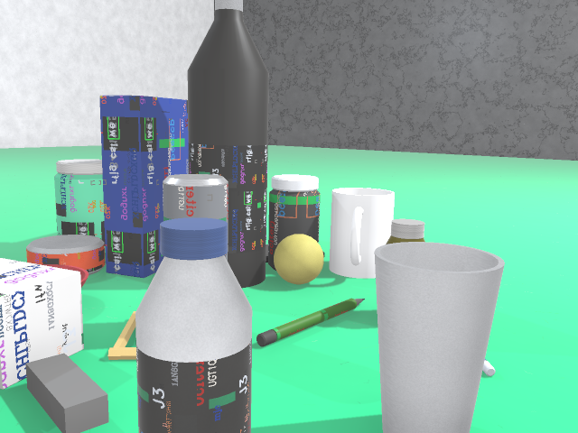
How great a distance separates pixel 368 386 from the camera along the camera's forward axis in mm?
368

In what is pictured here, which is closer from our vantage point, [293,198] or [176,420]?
[176,420]

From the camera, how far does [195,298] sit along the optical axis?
223mm

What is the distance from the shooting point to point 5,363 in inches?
13.79

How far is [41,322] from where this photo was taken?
0.37 meters

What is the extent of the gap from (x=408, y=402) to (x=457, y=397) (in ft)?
0.08

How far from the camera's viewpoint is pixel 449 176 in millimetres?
1944

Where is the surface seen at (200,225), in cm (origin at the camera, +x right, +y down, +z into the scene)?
(-3.9, 0.4, 23.2)

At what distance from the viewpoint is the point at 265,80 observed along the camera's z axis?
0.56 m

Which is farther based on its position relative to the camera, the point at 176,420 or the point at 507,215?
the point at 507,215

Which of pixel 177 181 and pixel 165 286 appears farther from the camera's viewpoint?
pixel 177 181

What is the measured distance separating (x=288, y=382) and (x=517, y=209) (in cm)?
97.2

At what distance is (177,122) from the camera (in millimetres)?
643

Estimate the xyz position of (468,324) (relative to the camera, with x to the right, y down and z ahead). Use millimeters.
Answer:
(91, 55, 269)

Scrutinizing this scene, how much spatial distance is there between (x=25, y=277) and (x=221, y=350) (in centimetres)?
22.9

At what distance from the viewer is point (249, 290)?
1.867 feet

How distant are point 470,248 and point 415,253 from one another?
0.105ft
